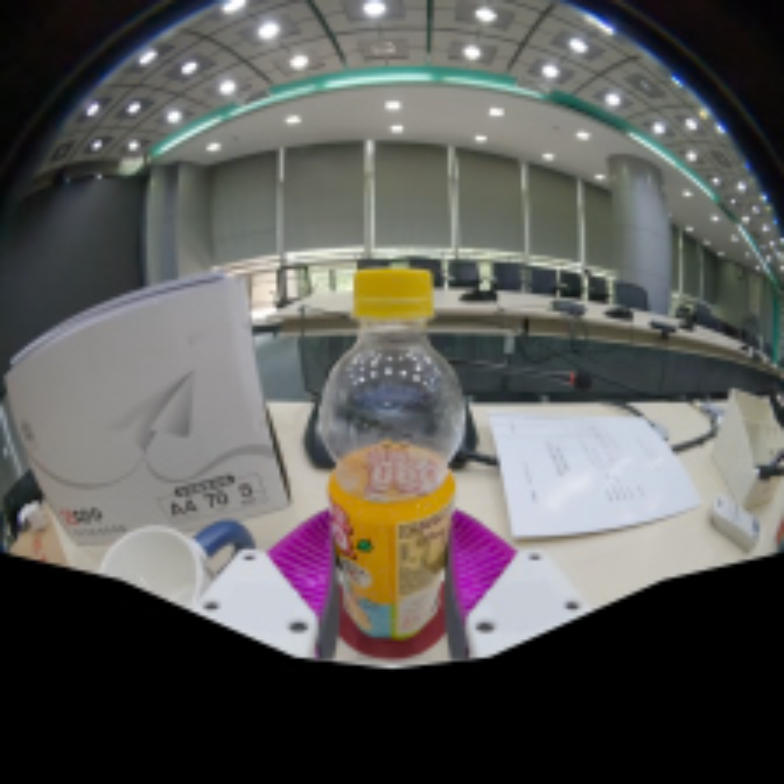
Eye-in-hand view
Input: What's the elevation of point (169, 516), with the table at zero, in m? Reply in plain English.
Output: Its height is 0.033 meters.
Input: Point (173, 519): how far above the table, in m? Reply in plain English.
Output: It's 0.028 meters up.
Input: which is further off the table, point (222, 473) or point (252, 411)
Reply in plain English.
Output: Point (252, 411) is higher.
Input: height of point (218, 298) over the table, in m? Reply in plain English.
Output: It's 0.211 meters up.
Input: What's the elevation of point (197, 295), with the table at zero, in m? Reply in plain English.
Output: Its height is 0.216 meters.
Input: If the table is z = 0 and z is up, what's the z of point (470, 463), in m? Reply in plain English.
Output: Its height is 0.000 meters.
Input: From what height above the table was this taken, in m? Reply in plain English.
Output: The camera is at 0.223 meters.
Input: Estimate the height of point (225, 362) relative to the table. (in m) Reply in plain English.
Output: It's 0.163 meters up.
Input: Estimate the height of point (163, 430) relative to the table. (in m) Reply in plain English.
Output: It's 0.122 meters up.
